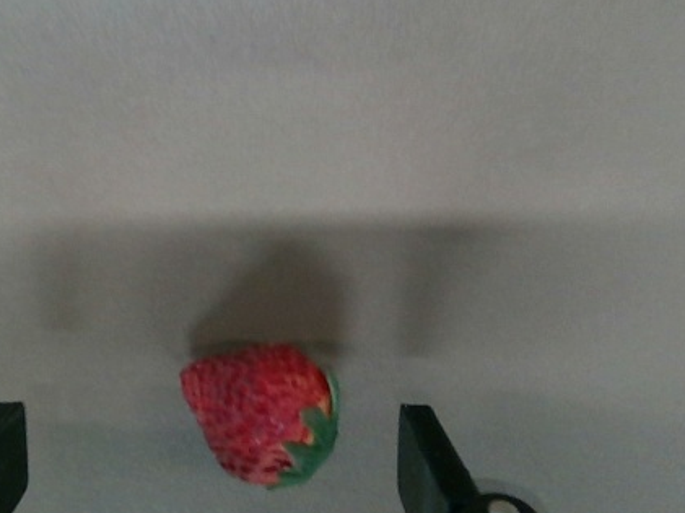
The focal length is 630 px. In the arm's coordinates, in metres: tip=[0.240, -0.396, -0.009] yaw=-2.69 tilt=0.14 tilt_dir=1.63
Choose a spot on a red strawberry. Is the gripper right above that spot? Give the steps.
Red strawberry: at (266, 404)
Where the gripper would land: (214, 418)
Offset right in the image ≈ 0.015 m
Offset up in the image ≈ 0.019 m
Image right, in the arm's axes = (cos(yaw), sin(yaw)) = (cos(-2.69), sin(-2.69)) = (-0.900, -0.436)
Image up, in the arm's axes = (-sin(yaw), cos(yaw)) = (0.436, -0.900)
Move = offset right * image right + offset up * image up = 0.015 * (-0.900, -0.436) + 0.019 * (0.436, -0.900) = (-0.005, -0.024) m
Goal = tip + move = (0.240, -0.396) + (-0.005, -0.024) = (0.235, -0.420) m
Length of the move = sqrt((-0.005)^2 + (-0.024)^2) = 0.025 m
Lined up (within 0.02 m)? 0.025 >= 0.02, so no
